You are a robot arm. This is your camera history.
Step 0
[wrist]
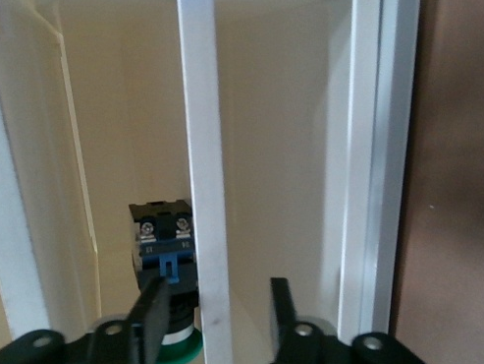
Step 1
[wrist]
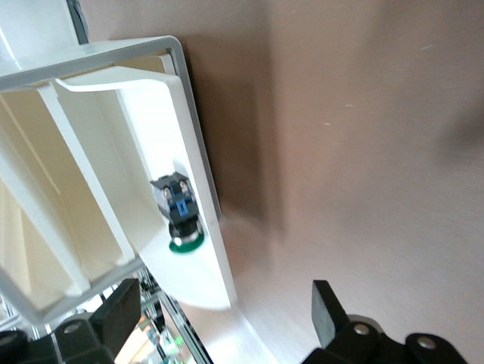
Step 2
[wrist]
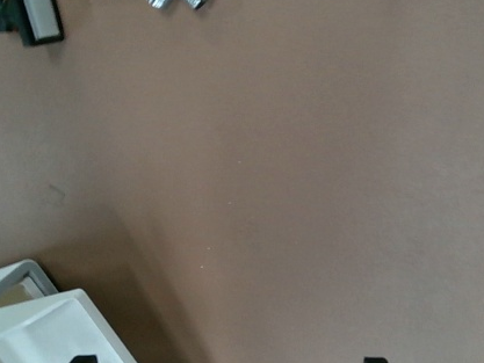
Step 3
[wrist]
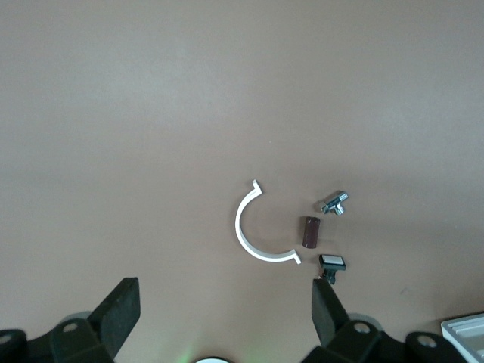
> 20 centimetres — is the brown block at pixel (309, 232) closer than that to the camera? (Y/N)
N
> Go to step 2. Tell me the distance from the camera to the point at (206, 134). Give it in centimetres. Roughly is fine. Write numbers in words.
thirty-nine centimetres
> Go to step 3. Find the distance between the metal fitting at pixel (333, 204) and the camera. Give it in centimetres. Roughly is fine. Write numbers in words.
fifty-nine centimetres
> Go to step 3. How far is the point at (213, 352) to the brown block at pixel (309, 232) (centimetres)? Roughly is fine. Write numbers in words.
thirty-eight centimetres
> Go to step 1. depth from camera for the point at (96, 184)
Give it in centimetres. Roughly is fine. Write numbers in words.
thirty-five centimetres
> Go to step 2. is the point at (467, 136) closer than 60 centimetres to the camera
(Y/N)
Y
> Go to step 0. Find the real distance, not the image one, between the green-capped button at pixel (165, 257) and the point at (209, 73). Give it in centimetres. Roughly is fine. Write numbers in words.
eight centimetres
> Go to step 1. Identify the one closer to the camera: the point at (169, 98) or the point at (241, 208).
the point at (169, 98)
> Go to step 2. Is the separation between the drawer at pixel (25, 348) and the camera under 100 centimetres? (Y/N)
Y
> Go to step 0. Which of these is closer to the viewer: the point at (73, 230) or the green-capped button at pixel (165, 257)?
the green-capped button at pixel (165, 257)
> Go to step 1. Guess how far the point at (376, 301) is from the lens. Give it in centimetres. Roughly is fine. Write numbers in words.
twenty-seven centimetres
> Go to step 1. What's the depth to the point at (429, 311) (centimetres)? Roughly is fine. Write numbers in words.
twenty-two centimetres
